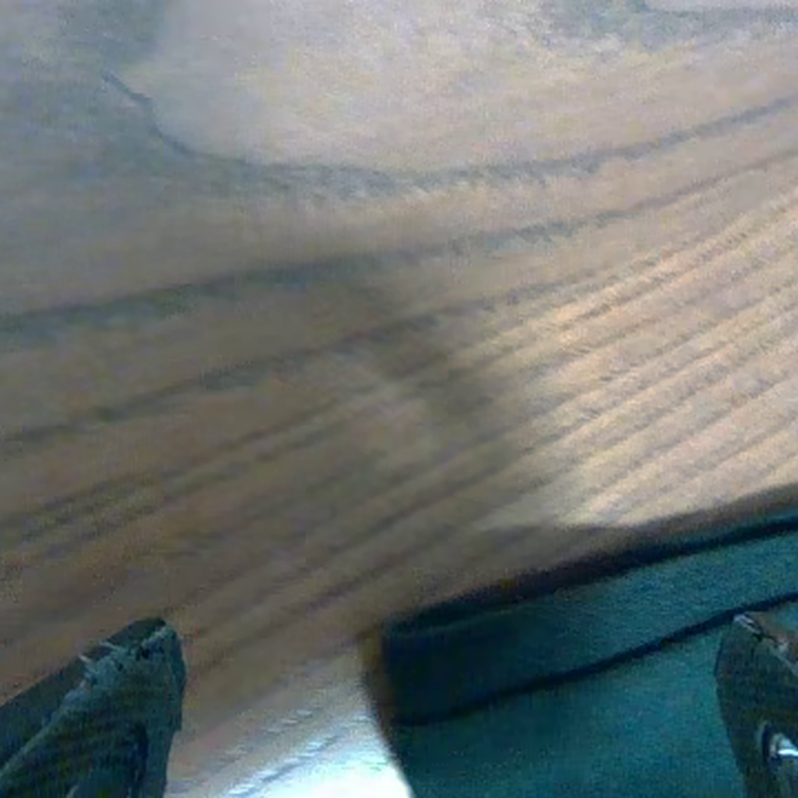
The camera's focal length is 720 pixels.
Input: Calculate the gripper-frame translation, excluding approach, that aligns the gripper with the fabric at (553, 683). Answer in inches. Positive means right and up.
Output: 0.7, -1.0
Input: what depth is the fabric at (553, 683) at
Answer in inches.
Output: 4.9
